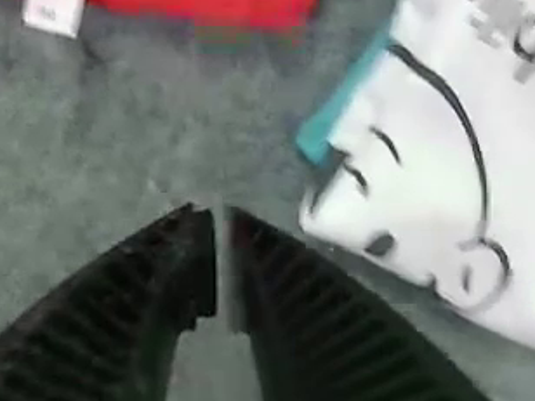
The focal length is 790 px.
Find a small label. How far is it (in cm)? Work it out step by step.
Pixel: (52, 6)
Edges: (25, 1), (83, 13)
Span in pixels = sqrt((83 - 25)^2 + (13 - 1)^2) = 59 px
Real span: about 1.7 cm
Distance from the camera = focal length * real span / span in pixels = 790 * 1.7 / 59 = 22.8 cm
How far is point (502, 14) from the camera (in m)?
0.236
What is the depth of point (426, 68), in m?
0.236
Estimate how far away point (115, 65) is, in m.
0.253
